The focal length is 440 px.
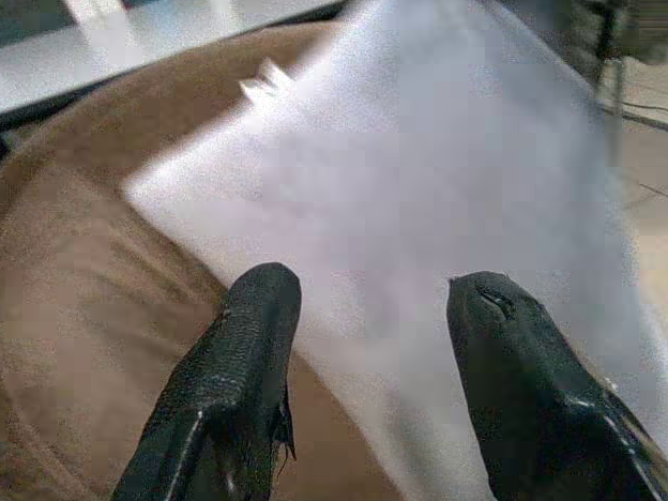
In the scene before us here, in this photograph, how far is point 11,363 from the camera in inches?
15.77

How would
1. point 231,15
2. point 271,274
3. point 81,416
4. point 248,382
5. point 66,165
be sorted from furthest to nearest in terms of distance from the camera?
point 231,15 > point 66,165 > point 81,416 > point 271,274 > point 248,382

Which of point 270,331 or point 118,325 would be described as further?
point 118,325

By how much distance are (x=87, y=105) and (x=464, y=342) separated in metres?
0.650

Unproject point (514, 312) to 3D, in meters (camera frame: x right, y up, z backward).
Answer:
(0.031, -0.011, -0.075)

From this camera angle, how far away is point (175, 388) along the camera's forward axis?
2.48 inches

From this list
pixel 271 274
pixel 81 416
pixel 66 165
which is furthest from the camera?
pixel 66 165

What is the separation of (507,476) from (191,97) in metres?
0.638

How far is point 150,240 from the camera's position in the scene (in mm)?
568

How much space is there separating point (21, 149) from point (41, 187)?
92 millimetres

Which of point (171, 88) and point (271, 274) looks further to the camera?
point (171, 88)

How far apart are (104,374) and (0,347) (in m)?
0.096

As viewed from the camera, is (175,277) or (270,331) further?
(175,277)

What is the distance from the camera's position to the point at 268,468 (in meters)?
0.063

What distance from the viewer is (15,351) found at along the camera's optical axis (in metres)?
0.407

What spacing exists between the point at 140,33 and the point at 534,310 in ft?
3.257

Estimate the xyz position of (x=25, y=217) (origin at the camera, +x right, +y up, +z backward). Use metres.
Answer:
(-0.344, 0.036, -0.485)

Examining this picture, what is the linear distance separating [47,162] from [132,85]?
0.160m

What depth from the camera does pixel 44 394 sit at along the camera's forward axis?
40.3 cm

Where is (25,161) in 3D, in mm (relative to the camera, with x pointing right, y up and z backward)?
(-379, 110, -535)

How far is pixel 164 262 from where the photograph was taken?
1.888ft

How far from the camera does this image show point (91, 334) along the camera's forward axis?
1.529 ft

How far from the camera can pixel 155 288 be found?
22.04 inches
